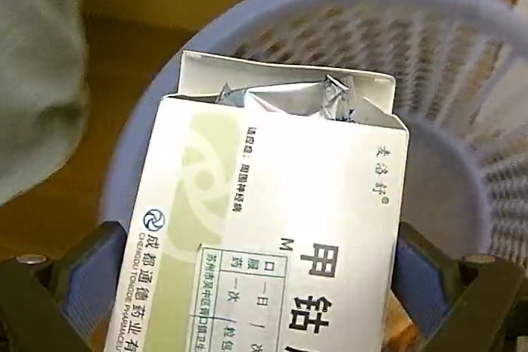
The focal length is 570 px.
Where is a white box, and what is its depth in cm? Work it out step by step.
Pixel: (257, 263)
Edge pixels: (132, 220), (392, 256)
Span in the image = sqrt((392 - 132)^2 + (256 - 220)^2) = 262 px
Actual span ≈ 5.9 cm
Distance from the camera = focal length * actual span / span in the image = 570 * 5.9 / 262 = 12.8 cm
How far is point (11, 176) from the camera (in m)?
0.469
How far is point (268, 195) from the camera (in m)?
0.128
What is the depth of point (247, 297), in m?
0.118
